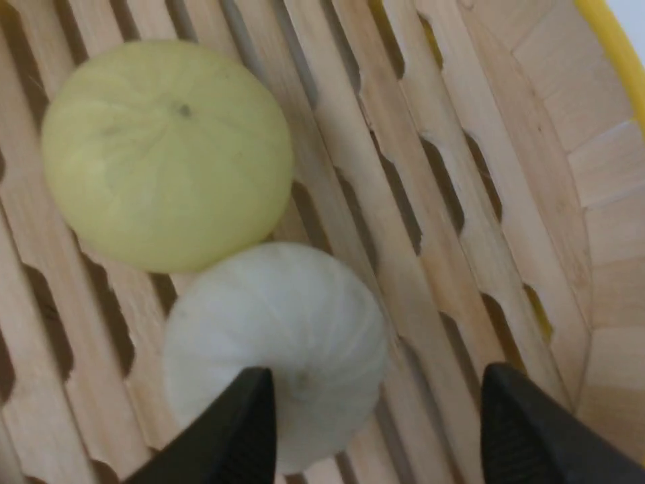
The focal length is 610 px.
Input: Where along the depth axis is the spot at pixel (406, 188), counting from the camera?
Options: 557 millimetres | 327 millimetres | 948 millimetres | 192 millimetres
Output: 192 millimetres
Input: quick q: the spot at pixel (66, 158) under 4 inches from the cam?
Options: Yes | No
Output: No
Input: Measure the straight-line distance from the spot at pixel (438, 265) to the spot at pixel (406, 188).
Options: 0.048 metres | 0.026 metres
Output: 0.026 metres
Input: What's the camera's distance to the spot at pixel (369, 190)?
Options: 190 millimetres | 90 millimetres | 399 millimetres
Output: 190 millimetres
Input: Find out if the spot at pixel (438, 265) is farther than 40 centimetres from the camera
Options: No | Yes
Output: No
